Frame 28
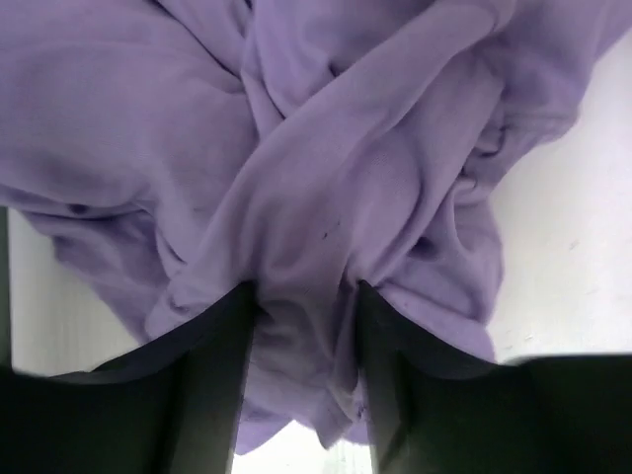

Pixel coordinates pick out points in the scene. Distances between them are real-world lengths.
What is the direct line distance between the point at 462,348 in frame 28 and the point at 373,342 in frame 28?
Approx. 0.073m
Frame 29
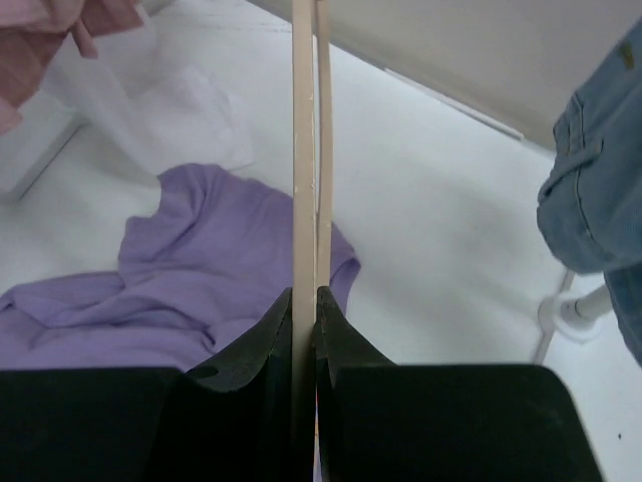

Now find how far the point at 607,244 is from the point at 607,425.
Approx. 0.280m
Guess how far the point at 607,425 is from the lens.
Approx. 0.402m
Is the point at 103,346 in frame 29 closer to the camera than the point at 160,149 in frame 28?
No
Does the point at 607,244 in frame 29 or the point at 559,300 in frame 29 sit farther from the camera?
The point at 559,300 in frame 29
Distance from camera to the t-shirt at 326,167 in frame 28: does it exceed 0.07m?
Yes
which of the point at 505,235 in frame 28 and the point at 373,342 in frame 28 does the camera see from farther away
The point at 505,235 in frame 28
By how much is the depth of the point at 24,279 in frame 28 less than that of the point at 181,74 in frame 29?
0.435m
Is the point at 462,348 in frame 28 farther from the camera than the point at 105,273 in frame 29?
No
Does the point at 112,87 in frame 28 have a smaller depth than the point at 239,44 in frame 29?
Yes
